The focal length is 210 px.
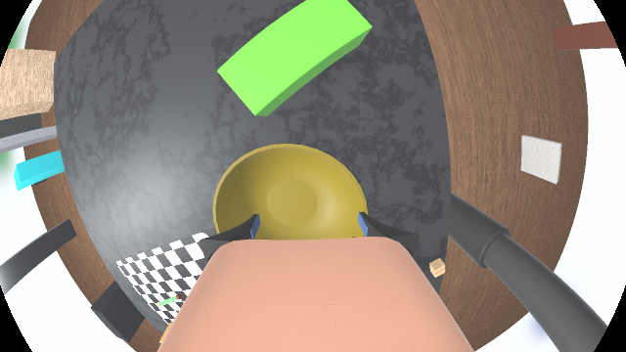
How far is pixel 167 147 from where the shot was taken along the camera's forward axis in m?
0.22

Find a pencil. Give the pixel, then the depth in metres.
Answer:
(170,299), 0.287 metres

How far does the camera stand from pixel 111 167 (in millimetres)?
222

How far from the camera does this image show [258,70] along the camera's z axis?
0.15 meters

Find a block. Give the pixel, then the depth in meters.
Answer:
[292,52], 0.147 meters

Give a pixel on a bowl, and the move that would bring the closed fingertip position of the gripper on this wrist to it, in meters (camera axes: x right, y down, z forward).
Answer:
(290, 195), offset (-0.024, -0.006, 0.100)

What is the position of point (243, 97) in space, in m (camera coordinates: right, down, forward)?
(-0.058, -0.066, 0.157)

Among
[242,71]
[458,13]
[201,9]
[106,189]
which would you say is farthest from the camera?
[458,13]

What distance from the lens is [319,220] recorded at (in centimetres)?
24.2

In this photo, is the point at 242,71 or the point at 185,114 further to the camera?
the point at 185,114

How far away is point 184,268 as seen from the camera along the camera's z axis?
10.66 inches

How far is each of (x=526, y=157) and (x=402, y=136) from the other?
1759mm

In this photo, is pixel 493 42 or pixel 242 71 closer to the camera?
pixel 242 71

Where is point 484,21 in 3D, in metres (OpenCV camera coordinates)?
(1.197, -1.081, 0.778)

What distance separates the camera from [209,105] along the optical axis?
8.15 inches

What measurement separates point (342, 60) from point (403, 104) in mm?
85

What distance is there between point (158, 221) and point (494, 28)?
1.98m

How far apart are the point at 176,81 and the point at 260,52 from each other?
0.441 ft

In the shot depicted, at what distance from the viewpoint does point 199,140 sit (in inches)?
8.57

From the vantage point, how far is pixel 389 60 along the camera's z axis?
197 mm
